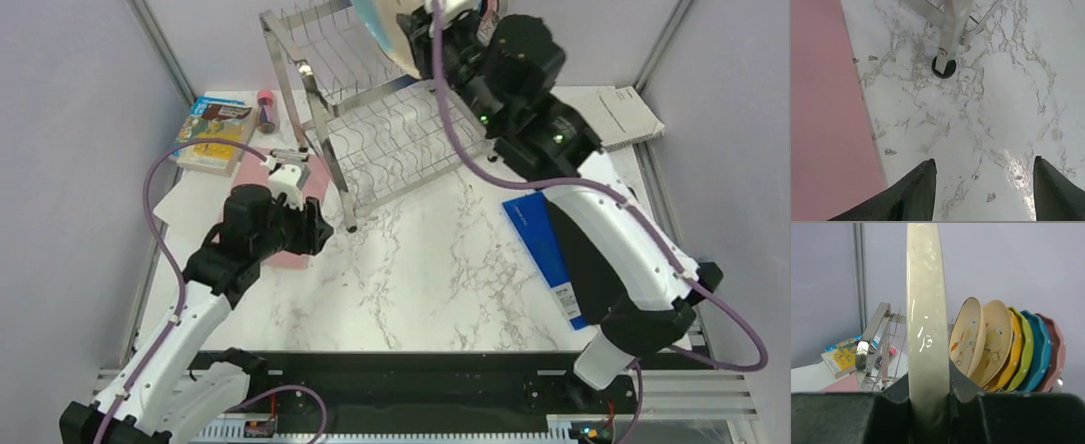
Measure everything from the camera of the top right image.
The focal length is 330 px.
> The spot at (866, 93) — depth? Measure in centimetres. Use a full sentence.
The spot at (866, 93) sits 32.1 centimetres from the camera.
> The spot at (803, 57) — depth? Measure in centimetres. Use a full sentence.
The spot at (803, 57) sits 31.9 centimetres from the camera.
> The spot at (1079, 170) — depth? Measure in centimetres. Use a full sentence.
The spot at (1079, 170) sits 32.1 centimetres from the camera.
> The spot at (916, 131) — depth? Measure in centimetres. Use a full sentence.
The spot at (916, 131) sits 31.8 centimetres from the camera.
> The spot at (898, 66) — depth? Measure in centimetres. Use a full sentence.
The spot at (898, 66) sits 32.7 centimetres from the camera.
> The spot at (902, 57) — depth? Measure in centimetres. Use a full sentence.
The spot at (902, 57) sits 32.9 centimetres from the camera.
